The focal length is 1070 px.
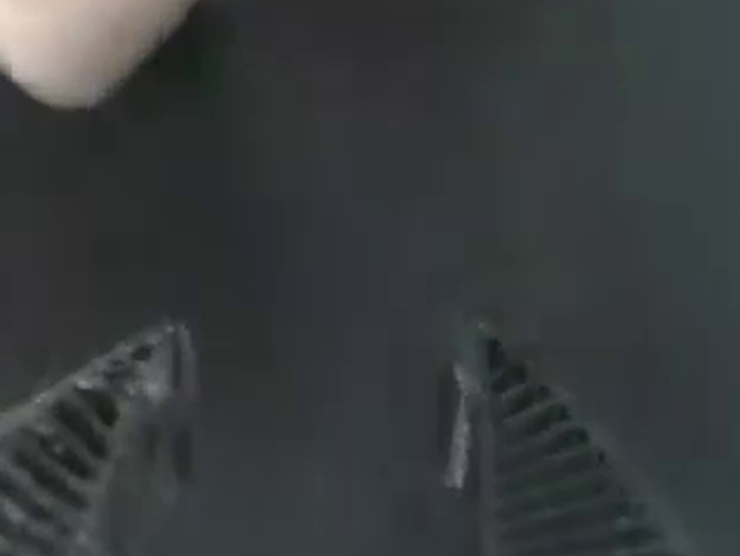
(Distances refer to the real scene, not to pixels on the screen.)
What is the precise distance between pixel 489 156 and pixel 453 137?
0.014 metres

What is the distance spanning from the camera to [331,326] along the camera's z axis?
0.326 m

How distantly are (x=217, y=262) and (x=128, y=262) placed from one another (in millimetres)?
27

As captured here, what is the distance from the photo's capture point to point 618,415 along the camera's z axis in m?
0.361

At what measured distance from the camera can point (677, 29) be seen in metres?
0.377

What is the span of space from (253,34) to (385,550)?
0.527 feet

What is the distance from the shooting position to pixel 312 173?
32.7 cm

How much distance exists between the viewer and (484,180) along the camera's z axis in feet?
1.144

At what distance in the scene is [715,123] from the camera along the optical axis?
14.97 inches

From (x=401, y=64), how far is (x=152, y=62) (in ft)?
0.265

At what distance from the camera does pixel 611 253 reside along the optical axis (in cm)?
36.3

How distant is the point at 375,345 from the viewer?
0.331 m

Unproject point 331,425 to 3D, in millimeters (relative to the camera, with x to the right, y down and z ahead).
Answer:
(-12, 44, 325)

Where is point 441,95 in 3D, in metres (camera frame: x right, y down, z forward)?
(0.023, -0.059, 0.345)

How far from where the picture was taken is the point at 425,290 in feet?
1.111

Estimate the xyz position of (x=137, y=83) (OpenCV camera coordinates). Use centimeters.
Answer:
(-6.9, -5.8, 31.0)

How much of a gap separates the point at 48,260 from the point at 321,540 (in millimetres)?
115

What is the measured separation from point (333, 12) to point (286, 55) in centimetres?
2.2
